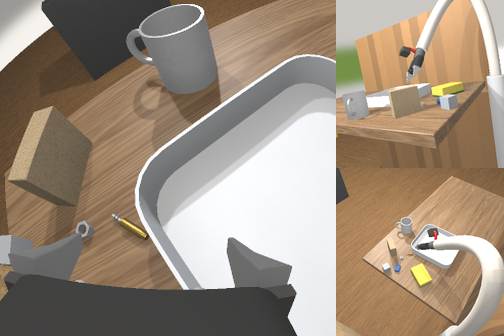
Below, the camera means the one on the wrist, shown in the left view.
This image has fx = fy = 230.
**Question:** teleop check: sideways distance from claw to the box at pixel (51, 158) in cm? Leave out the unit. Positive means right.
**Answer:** -10.9

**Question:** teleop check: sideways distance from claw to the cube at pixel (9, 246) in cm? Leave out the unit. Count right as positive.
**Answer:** -17.2

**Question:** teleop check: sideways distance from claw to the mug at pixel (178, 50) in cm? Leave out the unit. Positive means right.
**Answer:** +1.4

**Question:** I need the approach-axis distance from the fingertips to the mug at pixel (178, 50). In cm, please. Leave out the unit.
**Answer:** 12.4

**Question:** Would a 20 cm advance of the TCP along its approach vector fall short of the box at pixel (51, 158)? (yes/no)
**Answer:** no

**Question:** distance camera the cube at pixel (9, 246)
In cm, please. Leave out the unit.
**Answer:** 19.7

